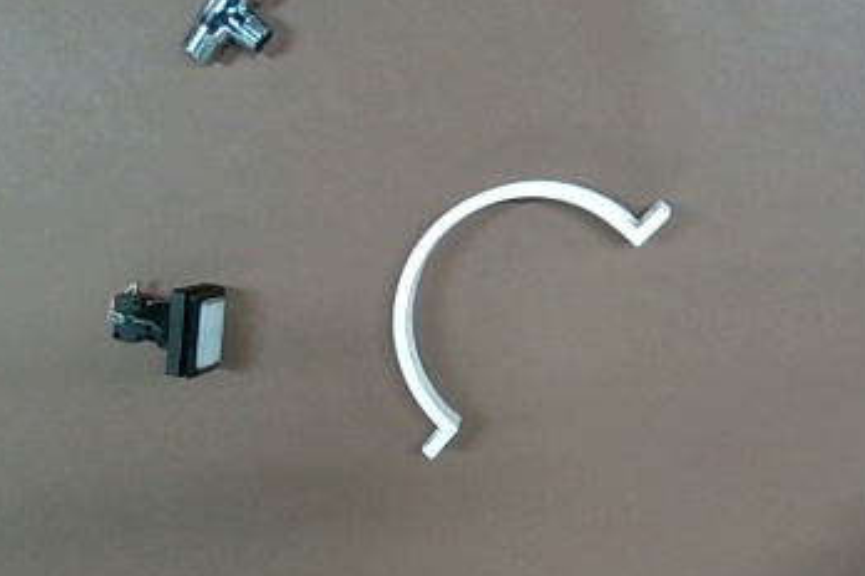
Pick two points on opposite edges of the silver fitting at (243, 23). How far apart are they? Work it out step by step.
True size ~ 3.8 cm
Edges: (207, 3), (270, 38)
Size in the image = sqrt((270 - 207)**2 + (38 - 3)**2) = 72 px
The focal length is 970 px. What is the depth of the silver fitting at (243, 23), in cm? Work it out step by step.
Distance from the camera = focal length * true size / size in the image = 970 * 3.8 / 72 = 51.2 cm
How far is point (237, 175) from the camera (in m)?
0.550
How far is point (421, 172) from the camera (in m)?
0.547
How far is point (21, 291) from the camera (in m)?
0.566
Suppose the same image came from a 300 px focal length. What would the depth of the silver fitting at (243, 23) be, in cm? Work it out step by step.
Distance from the camera = focal length * true size / size in the image = 300 * 3.8 / 72 = 15.8 cm
